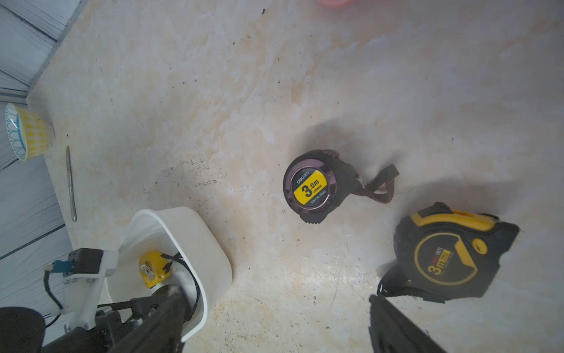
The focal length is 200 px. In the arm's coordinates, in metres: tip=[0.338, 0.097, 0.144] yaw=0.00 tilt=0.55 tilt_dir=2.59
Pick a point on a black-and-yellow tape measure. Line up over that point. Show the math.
Black-and-yellow tape measure: pixel (445, 254)
Going straight down, the gripper lands at: (336, 217)
Error right in the picture ≈ 0.085 m
Error up in the picture ≈ -0.002 m
Picture right, in the arm's axes = (cos(yaw), sin(yaw)) = (cos(0.00), sin(0.00)) = (1.000, 0.000)
Picture up, in the arm's axes = (-sin(yaw), cos(yaw)) = (0.000, 1.000)
Move = error right × picture right + error up × picture up = 0.085 × (1.000, 0.000) + (-0.002) × (0.000, 1.000) = (0.085, -0.002) m
Goal = tip + move = (0.338, 0.097) + (0.085, -0.002) = (0.423, 0.095) m
Length of the move = √(0.085² + (-0.002)²) = 0.085 m
Lined up before the move (within 0.02 m)? 0.085 ≥ 0.02, so no
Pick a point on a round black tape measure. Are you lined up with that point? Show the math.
Round black tape measure: pixel (310, 186)
Going straight down, the gripper lands at: (336, 217)
Error right in the picture ≈ -0.017 m
Error up in the picture ≈ 0.036 m
Picture right, in the arm's axes = (cos(yaw), sin(yaw)) = (cos(0.00), sin(0.00)) = (1.000, 0.000)
Picture up, in the arm's axes = (-sin(yaw), cos(yaw)) = (0.000, 1.000)
Move = error right × picture right + error up × picture up = -0.017 × (1.000, 0.000) + 0.036 × (0.000, 1.000) = (-0.017, 0.036) m
Goal = tip + move = (0.338, 0.097) + (-0.017, 0.036) = (0.321, 0.133) m
Length of the move = √((-0.017)² + 0.036²) = 0.040 m
Lined up (within 0.02 m)? 0.040 ≥ 0.02, so no
